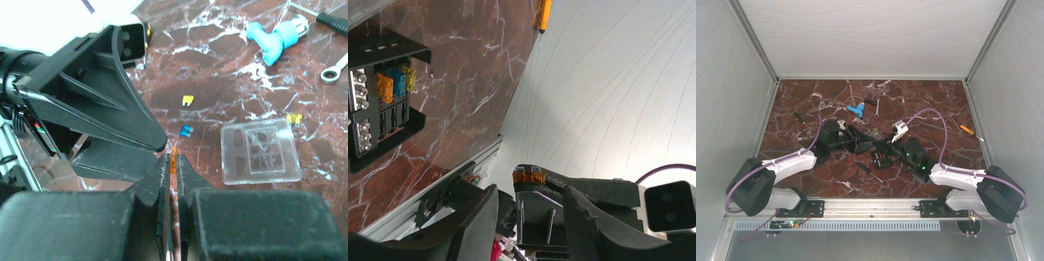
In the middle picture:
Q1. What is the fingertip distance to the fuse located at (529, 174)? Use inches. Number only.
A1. 0.4

